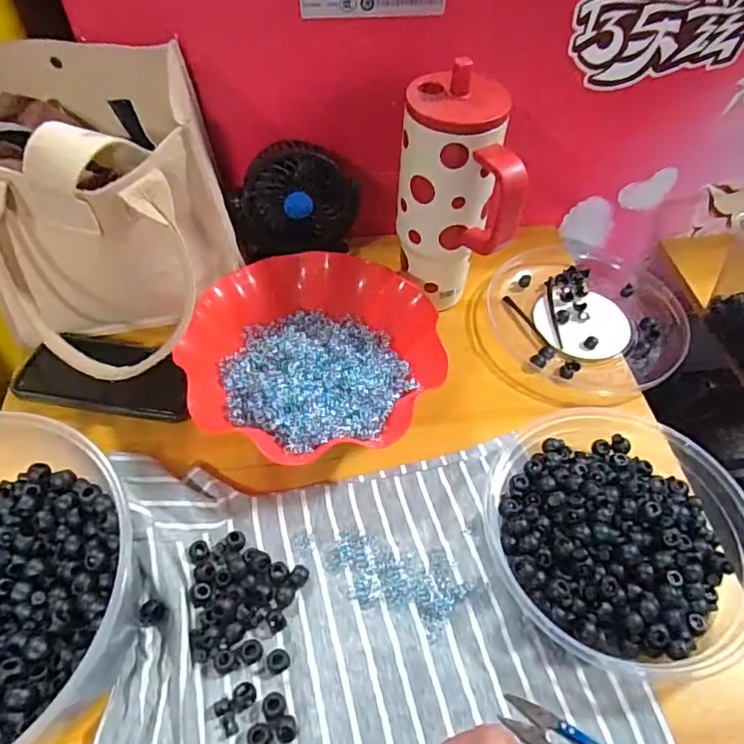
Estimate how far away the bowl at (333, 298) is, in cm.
51.7
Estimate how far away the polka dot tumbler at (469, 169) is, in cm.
51.1
